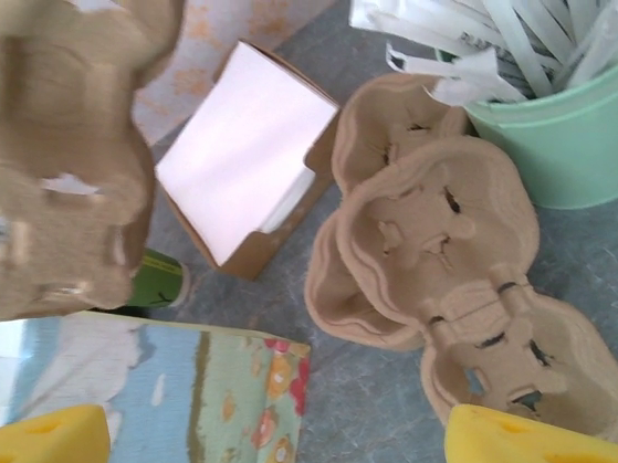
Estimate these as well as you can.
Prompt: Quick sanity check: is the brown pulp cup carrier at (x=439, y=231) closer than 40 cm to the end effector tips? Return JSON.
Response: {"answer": true}

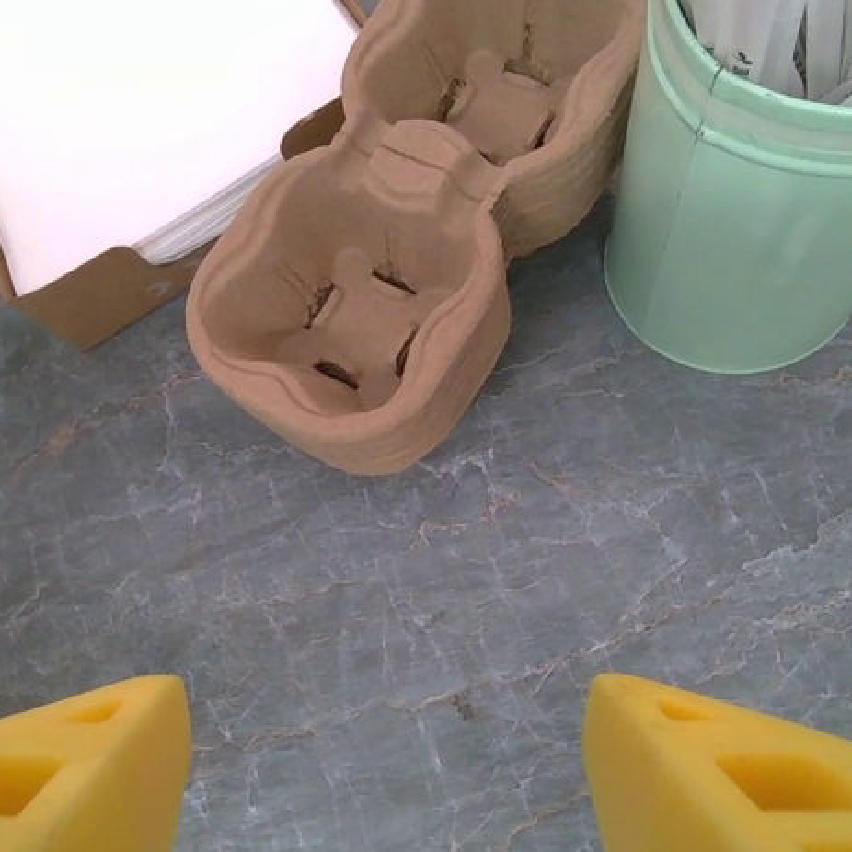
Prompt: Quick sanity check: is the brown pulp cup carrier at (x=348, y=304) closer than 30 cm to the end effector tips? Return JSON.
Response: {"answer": true}

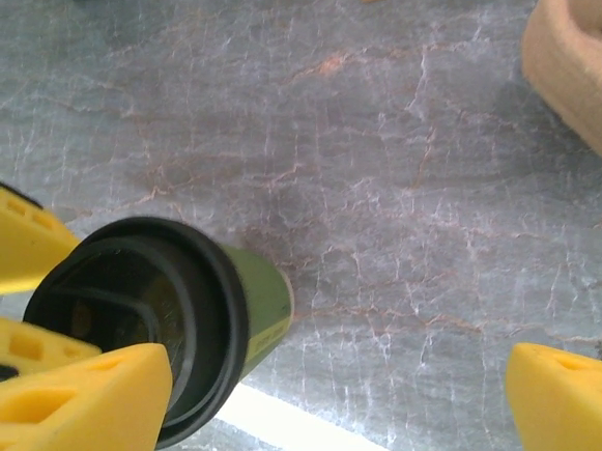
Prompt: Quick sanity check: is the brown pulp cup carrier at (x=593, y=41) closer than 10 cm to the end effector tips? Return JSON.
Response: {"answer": false}

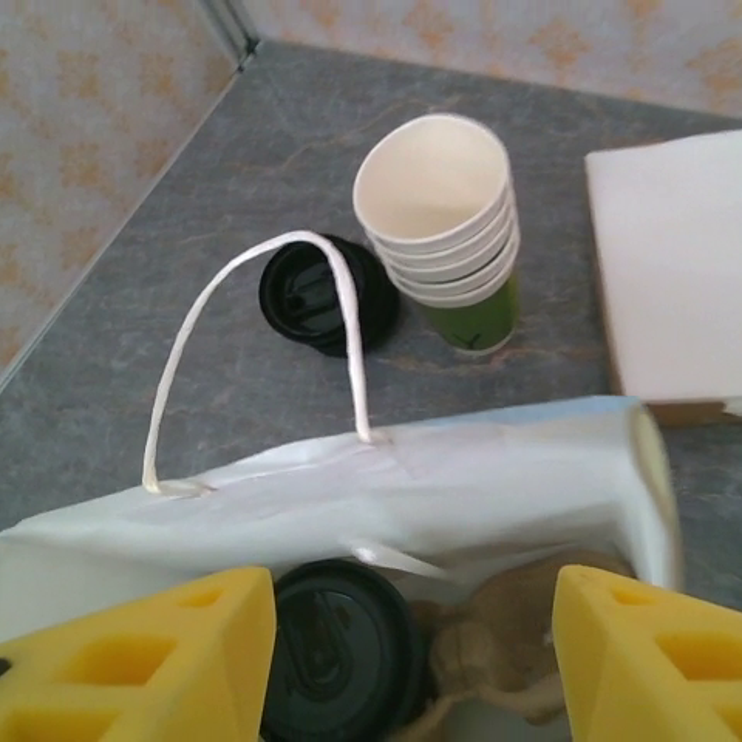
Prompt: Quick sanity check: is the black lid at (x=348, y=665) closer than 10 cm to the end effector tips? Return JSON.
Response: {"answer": false}

